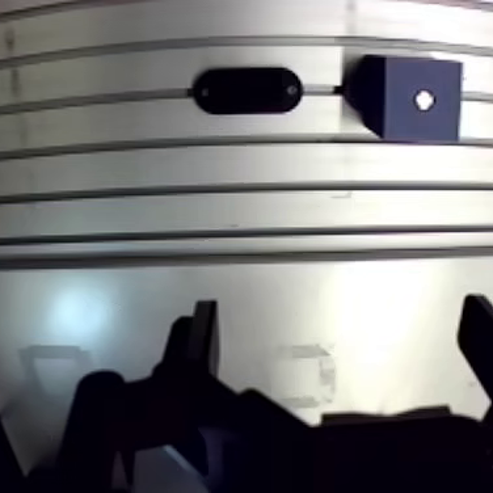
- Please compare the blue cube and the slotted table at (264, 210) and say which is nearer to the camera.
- The blue cube.
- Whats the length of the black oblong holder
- It comes to about 4.4 inches.
